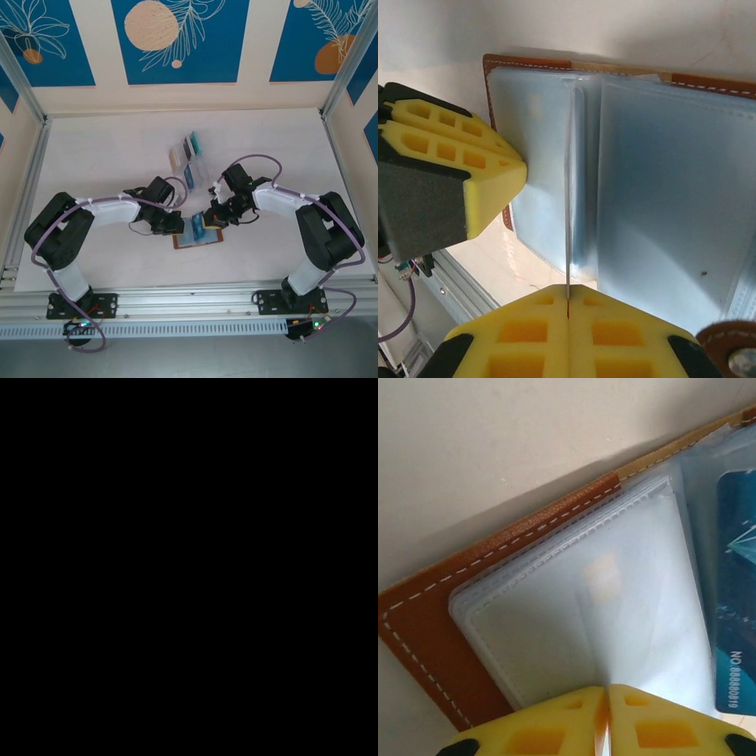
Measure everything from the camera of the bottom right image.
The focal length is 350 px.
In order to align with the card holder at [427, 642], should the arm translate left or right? Left
